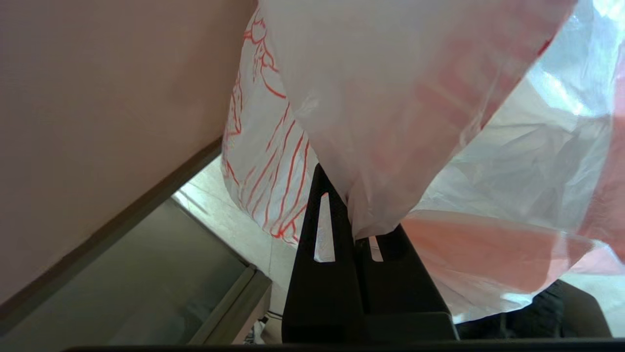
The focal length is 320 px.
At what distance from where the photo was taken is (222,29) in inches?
11.57

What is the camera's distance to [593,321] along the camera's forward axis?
480 millimetres

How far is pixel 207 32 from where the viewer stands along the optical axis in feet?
0.911

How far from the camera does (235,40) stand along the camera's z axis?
326 millimetres

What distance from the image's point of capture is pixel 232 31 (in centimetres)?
31.3
